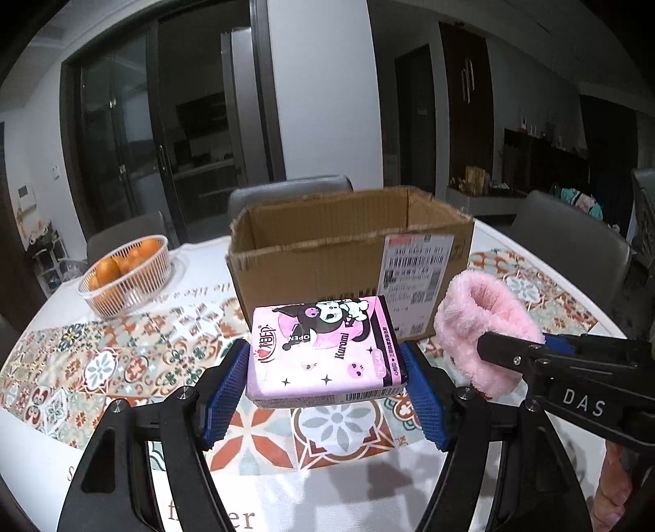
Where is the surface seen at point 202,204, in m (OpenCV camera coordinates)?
(-1.650, -1.002, 3.006)

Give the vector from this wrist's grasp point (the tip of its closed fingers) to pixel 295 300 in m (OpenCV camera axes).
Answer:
(-0.025, -0.015, 0.089)

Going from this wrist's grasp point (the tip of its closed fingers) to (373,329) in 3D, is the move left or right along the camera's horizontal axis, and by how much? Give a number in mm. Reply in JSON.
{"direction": "right", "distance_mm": 24}

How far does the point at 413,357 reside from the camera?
100mm

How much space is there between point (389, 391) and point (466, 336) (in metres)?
0.08

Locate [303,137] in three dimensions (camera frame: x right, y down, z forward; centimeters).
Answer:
(-11.7, -78.5, 124.8)

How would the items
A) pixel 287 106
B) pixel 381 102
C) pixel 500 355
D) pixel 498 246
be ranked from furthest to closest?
1. pixel 381 102
2. pixel 287 106
3. pixel 498 246
4. pixel 500 355

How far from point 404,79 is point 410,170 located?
1331 mm

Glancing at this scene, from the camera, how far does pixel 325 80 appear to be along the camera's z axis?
3.543 feet

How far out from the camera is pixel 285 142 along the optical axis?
48.91 inches

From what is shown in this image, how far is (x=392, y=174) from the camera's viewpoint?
11.003 ft

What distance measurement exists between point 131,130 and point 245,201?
4.568ft

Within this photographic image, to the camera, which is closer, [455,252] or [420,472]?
[420,472]

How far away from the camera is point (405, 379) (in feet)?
0.33

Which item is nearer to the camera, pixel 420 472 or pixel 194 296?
pixel 420 472

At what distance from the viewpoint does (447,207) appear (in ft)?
0.82

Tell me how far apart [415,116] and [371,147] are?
6.491 ft

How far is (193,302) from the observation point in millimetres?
406

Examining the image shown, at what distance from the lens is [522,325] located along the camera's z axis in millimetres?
124

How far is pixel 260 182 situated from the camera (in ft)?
4.82

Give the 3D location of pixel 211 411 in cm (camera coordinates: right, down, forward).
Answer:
(-3.7, 4.4, 6.9)

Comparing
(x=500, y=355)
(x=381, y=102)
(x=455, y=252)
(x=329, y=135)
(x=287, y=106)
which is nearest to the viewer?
(x=500, y=355)

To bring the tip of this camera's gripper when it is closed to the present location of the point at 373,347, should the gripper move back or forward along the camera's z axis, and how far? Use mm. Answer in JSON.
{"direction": "back", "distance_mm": 19}

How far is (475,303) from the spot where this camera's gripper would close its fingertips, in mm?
101

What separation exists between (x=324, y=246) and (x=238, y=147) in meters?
1.58

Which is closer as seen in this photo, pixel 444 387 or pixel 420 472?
pixel 444 387

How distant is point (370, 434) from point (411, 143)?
11.478 feet
